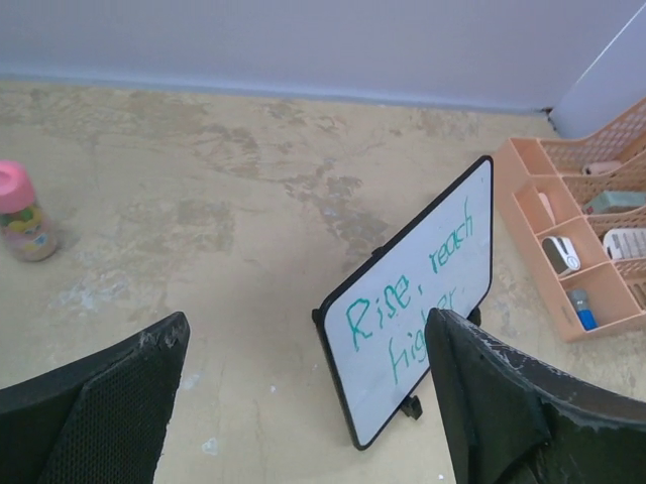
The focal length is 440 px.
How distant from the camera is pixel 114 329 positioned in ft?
1.539

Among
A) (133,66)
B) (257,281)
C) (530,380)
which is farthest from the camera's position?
(133,66)

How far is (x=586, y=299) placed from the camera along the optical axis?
0.631 meters

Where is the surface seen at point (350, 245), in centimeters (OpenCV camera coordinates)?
(3.9, 0.5, 61.0)

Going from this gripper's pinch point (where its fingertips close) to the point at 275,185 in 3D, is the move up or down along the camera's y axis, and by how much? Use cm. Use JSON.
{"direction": "up", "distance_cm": 10.9}

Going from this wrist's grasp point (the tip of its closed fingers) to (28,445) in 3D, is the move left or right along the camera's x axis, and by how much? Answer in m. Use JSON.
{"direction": "left", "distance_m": 0.044}

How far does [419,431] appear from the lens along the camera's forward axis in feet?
1.620

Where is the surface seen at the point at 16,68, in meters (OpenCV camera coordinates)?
(-0.432, -0.246, 0.624)

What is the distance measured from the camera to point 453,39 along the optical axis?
76.0 cm

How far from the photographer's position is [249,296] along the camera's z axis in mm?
529

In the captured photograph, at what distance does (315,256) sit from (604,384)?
45.1 cm

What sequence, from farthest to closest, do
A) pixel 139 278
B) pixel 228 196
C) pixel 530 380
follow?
pixel 228 196, pixel 139 278, pixel 530 380

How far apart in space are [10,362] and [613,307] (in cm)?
74.4

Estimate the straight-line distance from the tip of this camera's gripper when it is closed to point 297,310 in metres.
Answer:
0.394

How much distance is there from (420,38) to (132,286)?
60.6cm

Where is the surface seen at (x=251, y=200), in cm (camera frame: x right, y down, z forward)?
(-9.8, -5.8, 60.8)

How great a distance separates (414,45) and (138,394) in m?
0.776

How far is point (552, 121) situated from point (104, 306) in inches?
38.83

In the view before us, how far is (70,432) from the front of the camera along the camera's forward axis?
7.9 cm

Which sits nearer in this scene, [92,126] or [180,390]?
[180,390]

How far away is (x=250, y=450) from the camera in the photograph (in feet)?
1.440

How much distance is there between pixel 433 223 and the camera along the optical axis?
0.424 m

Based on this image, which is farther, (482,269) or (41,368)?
(482,269)

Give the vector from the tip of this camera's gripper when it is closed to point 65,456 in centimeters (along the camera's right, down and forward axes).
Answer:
(-4.4, 1.2, -7.0)

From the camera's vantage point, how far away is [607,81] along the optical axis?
0.866 metres

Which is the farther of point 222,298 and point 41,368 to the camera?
point 222,298

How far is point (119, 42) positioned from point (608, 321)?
81.4cm
